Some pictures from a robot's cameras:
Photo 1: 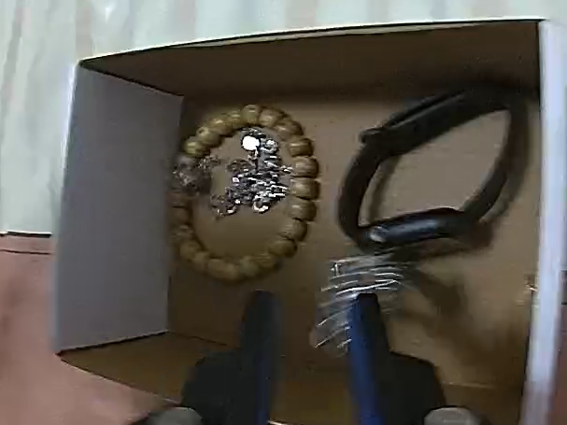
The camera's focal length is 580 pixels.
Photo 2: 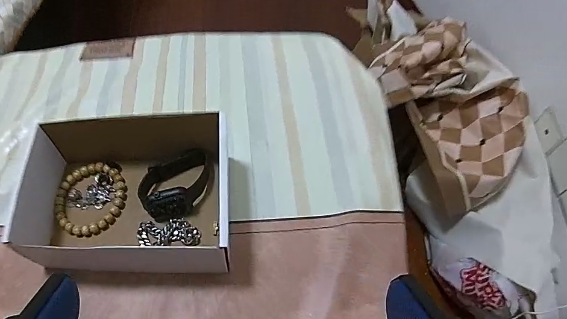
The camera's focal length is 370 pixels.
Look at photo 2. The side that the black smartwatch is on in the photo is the left.
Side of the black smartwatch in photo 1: right.
